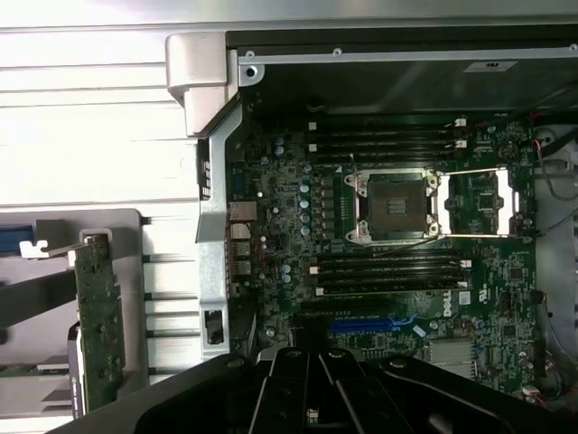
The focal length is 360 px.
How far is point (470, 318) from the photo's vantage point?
0.36 m

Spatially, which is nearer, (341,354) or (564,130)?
(341,354)

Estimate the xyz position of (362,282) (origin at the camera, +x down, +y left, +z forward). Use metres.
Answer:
(0.061, -0.074, 0.353)

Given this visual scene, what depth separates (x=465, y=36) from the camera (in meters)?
0.20

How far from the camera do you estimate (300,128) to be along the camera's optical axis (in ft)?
1.14

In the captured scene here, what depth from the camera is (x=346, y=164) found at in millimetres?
352

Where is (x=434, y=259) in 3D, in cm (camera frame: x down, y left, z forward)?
(3.8, -14.6, 35.4)

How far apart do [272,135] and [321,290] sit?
0.518ft

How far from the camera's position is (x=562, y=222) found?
36.8 cm

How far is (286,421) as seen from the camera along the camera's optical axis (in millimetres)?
72

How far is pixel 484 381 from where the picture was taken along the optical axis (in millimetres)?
361

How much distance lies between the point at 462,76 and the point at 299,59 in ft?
0.44

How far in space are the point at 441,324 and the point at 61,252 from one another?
1.145ft

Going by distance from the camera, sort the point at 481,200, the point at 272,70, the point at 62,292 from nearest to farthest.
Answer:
the point at 272,70
the point at 62,292
the point at 481,200

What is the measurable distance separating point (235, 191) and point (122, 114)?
0.15m

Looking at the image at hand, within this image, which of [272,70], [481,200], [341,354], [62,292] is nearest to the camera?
[341,354]

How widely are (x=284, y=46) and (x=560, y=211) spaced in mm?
342

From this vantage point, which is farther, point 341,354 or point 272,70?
point 272,70

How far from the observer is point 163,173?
369mm

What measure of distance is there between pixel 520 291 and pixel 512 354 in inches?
2.59

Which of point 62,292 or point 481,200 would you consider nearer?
point 62,292

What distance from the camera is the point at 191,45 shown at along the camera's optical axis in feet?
0.66

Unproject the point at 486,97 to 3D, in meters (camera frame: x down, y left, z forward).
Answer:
(-0.110, -0.176, 0.313)
